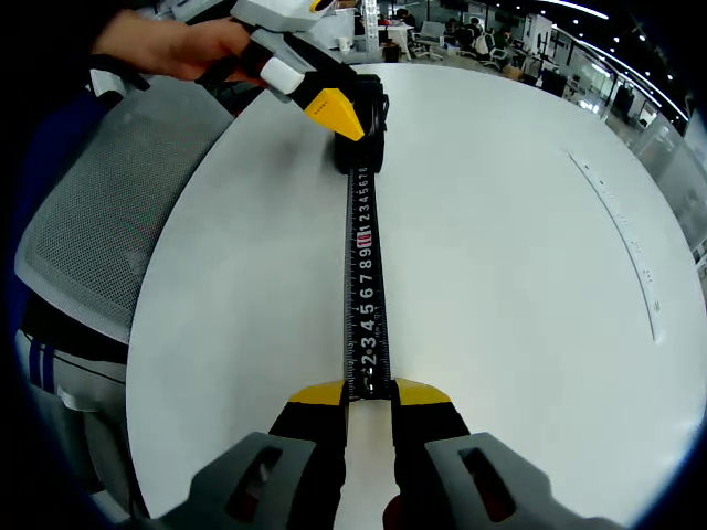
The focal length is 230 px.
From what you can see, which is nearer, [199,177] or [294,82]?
[294,82]

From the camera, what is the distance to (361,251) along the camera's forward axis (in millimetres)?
145

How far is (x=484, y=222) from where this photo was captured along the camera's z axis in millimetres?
174

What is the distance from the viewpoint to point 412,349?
136mm

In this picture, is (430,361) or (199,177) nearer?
(430,361)

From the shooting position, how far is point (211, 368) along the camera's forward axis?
13.7 centimetres

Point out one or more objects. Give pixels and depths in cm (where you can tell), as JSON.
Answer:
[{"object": "case", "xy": [375, 141], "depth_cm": 17.8}, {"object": "grey mesh chair", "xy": [98, 210]}, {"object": "blade", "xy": [365, 276], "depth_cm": 13.8}]

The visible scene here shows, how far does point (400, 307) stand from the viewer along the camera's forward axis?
149 mm

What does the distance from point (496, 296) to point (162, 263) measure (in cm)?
31.5

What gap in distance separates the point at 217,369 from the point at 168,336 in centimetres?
6.9

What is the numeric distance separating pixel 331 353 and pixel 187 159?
14.93 inches

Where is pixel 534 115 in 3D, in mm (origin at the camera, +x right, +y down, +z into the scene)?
(337, -306, 288)

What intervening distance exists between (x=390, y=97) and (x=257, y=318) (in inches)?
14.47

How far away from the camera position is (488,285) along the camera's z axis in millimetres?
150

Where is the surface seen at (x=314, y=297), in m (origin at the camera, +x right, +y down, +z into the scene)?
(-0.033, 0.018, 0.157)

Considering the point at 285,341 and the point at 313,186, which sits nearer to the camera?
the point at 285,341

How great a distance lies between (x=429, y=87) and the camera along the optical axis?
0.327m

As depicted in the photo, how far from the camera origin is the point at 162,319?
0.158 meters
